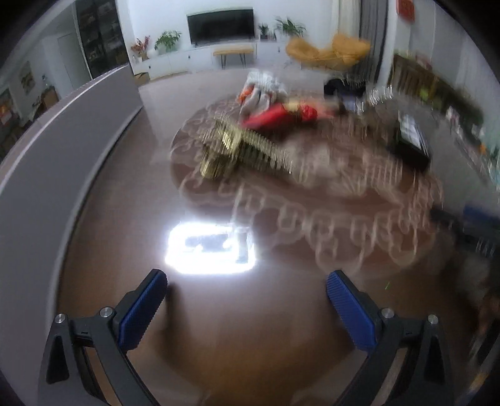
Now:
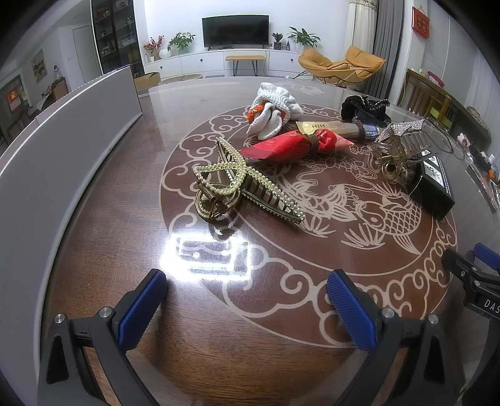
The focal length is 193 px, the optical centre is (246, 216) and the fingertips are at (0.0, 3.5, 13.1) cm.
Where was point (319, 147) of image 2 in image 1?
[302, 120]
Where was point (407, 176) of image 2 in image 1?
[385, 141]
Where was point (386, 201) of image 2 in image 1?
[366, 160]
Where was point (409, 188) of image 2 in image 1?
[388, 151]
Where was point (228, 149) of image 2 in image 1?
[225, 123]
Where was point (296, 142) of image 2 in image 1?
[282, 117]
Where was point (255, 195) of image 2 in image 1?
[249, 157]
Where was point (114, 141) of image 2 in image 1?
[118, 133]
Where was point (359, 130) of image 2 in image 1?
[339, 106]
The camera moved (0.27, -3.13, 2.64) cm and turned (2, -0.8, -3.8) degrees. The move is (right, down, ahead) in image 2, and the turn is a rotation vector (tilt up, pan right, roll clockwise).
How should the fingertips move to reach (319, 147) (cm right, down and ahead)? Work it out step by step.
Match in image 1: (302, 120)
Lens distortion: too large to triangulate
Depth ≈ 17.9 cm
Right of the camera ≈ 7.5 cm
Down from the camera ≈ -7.1 cm
From the fingertips = (right, down, depth) - fingertips = (7.5, -7.1, 17.9) - (0.0, 3.5, 13.1) = (7.5, -10.6, 4.8) cm
Would the fingertips close on that exact spot? no
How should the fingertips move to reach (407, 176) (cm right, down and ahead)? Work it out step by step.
Match in image 1: (385, 141)
Lens distortion: too large to triangulate
Depth ≈ 15.4 cm
Right of the camera ≈ 17.9 cm
Down from the camera ≈ -4.5 cm
From the fingertips = (right, down, depth) - fingertips = (17.9, -4.5, 15.4) - (0.0, 3.5, 13.1) = (17.9, -8.0, 2.3) cm
Would the fingertips close on that exact spot? no
